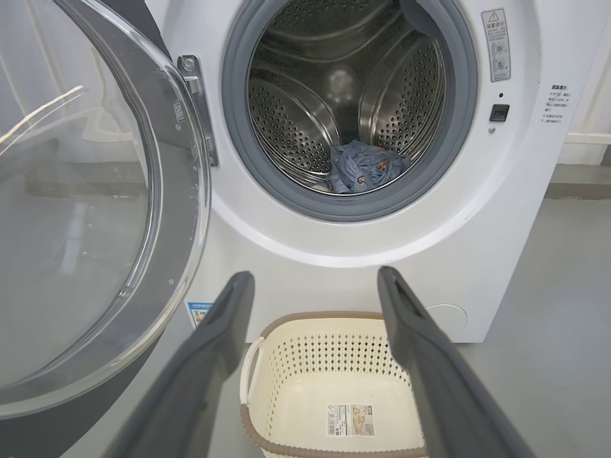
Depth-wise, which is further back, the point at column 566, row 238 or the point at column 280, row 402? point at column 566, row 238
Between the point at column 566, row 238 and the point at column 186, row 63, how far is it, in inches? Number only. 44.4
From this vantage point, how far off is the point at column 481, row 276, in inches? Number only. 19.3
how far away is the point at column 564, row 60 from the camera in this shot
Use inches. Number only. 12.7
